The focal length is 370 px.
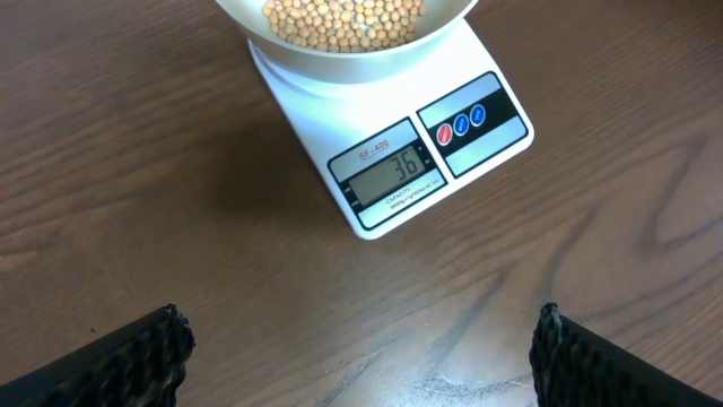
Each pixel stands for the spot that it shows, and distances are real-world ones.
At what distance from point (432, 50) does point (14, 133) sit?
0.990ft

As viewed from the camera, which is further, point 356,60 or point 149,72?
point 149,72

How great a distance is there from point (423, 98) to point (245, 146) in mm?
133

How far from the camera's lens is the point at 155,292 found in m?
0.249

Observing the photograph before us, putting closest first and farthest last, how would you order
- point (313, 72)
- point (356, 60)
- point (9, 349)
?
point (356, 60)
point (313, 72)
point (9, 349)

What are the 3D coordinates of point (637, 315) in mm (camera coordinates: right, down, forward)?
(194, 79, 258)

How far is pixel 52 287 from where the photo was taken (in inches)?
9.71

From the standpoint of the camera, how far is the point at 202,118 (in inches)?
10.73

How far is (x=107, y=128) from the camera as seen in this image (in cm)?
26.8

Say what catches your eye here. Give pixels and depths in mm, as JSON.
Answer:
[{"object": "scale", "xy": [389, 185], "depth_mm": 252}]

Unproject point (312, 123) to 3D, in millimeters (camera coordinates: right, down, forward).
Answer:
(-36, -55, 253)

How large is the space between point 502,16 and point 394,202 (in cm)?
18.6

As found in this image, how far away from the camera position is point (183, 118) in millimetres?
272

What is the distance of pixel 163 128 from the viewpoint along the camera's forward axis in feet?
0.886

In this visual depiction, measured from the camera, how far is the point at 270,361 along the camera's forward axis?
0.244m

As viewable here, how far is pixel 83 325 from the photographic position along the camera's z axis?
24.3 centimetres

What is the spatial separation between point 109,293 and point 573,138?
1.166ft
